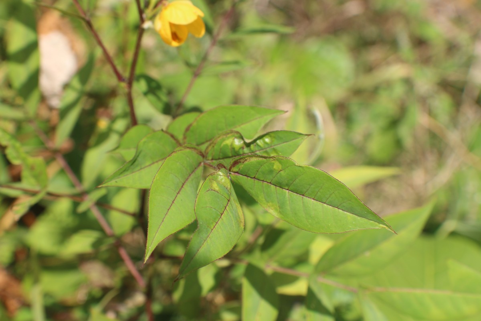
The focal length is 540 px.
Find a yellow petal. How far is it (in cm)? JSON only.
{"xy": [163, 28], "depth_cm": 19.4}
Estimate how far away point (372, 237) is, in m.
0.228
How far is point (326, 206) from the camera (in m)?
0.156
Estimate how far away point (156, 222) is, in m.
0.152
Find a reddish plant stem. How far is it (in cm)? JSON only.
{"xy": [92, 207], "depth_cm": 26.0}
